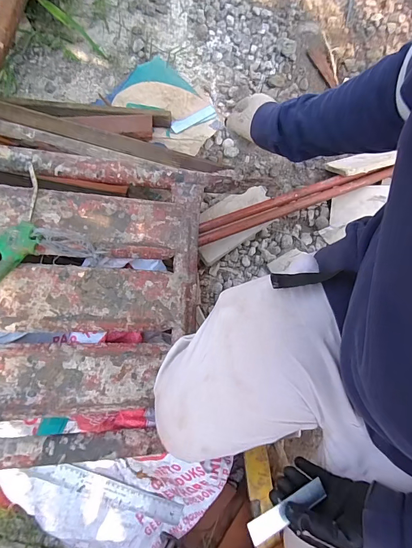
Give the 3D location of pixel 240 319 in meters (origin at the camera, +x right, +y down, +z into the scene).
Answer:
(0.043, 0.058, 0.420)

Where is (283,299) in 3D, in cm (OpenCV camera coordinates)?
(9.5, 3.1, 41.0)

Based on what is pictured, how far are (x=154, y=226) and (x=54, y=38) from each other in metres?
0.657

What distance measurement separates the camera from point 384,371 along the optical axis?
28.4 centimetres

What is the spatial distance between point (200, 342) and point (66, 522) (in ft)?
1.489

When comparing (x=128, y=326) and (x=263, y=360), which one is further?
(x=128, y=326)

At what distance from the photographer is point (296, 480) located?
436mm

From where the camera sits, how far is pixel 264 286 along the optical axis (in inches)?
16.86

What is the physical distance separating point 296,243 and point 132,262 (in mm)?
394

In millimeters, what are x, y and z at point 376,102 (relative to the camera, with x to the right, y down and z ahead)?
(202, -204, 394)

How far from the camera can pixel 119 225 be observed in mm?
560

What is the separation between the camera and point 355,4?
2.800 feet

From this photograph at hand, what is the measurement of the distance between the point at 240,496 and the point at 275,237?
566 millimetres

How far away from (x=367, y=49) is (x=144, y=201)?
72.6 cm

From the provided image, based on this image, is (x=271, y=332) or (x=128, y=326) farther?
(x=128, y=326)

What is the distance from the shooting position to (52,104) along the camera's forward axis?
77.8 cm

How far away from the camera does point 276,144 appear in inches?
20.64

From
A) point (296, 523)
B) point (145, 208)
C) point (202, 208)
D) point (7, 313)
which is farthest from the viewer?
point (202, 208)

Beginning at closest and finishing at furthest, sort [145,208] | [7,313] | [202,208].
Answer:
[7,313], [145,208], [202,208]

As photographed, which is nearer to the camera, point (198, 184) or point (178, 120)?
point (198, 184)

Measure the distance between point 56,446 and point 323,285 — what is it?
0.437m

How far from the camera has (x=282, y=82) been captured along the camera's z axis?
823mm

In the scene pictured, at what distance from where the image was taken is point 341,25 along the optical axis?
2.769ft
